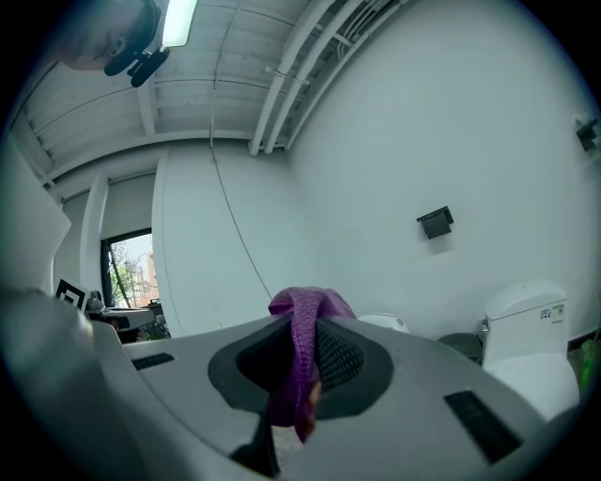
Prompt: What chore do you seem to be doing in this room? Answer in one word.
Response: Cleaning

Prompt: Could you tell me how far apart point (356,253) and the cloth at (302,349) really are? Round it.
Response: Approx. 1.2 m.

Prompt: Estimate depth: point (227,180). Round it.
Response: Approx. 1.3 m.

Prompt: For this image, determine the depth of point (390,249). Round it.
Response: Approx. 0.9 m.

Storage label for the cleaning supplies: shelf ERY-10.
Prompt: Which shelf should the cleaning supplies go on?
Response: The cleaning supplies should go on shelf ERY-10.

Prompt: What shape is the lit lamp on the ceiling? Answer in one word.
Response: Rectangular

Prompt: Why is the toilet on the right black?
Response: The toilet on the right is actually white, not black.

